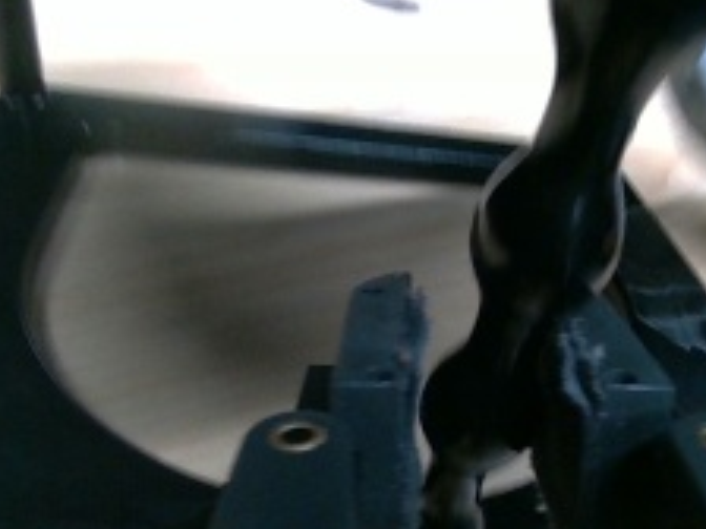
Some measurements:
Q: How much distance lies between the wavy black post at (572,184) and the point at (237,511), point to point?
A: 5.1 cm
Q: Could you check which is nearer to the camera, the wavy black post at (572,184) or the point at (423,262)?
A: The wavy black post at (572,184)
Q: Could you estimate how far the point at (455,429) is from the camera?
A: 9.1 cm
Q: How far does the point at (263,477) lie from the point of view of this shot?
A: 6.5 cm
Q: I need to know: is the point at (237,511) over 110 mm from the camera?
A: Nope
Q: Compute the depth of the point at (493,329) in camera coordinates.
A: 8.8 cm
